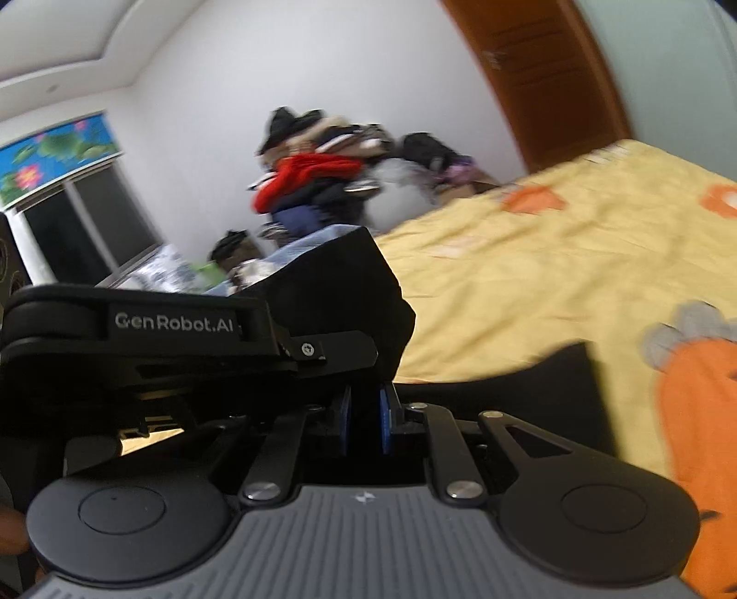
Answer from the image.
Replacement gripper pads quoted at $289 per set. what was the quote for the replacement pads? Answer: $289 per set
How far does the surface at [594, 217] sit from the bedspread at [552, 257] in inches? Answer: about 3.6 inches
How far away does the surface at [634, 394] sit from the point where this was shot in inches? Answer: about 6.0 inches
Which is further into the scene, the surface at [400, 17] or the bedspread at [552, 257]? Answer: the surface at [400, 17]
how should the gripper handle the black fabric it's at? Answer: Pinch it gently by an edge and lift slowly so it doesn't snag or drag the cover underneath.
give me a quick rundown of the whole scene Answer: A black gripper is working with dark fabric over a bed with a yellow patterned cover. Behind it there's a messy pile of clothes against a white wall. A brown door and a window with a colorful floral panel above it are also in view, and the camera looks tilted.
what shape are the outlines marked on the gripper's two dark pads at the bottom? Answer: Oval
